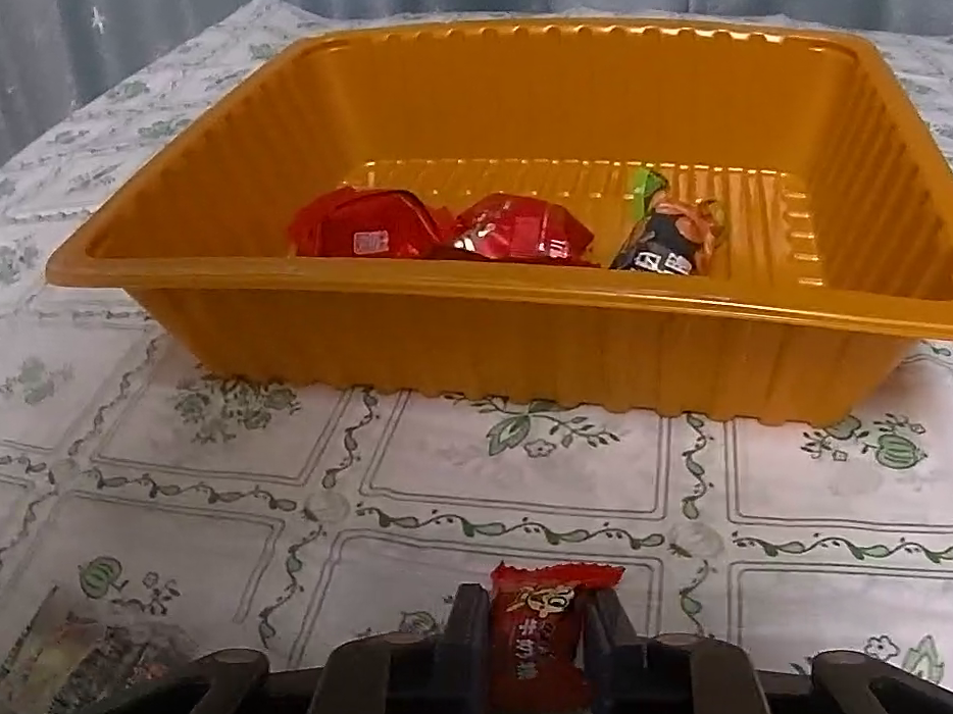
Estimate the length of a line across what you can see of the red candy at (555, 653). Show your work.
Real size ≈ 2.7 cm
Edges: (555, 713), (557, 564)
Size in the image = √((557 − 555)² + (713 − 564)²) = 149 px
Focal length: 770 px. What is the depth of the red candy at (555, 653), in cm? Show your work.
Depth = focal length × real size / size in the image = 770 × 2.7 / 149 = 14.0 cm
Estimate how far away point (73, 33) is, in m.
0.69
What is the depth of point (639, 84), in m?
0.32
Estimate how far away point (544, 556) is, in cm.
19.0
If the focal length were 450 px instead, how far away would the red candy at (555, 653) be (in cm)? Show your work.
Depth = focal length × real size / size in the image = 450 × 2.7 / 149 = 8.2 cm
